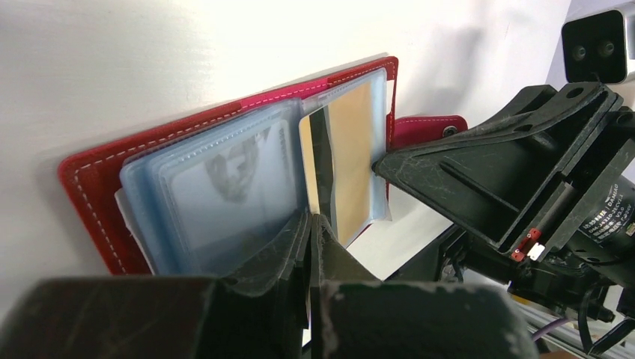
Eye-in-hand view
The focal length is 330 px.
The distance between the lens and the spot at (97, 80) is 83 mm.
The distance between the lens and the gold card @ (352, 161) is 169 mm.
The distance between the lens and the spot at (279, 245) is 100 mm.
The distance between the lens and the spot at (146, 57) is 90 mm.
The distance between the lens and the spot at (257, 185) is 121 mm.
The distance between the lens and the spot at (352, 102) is 154 mm.
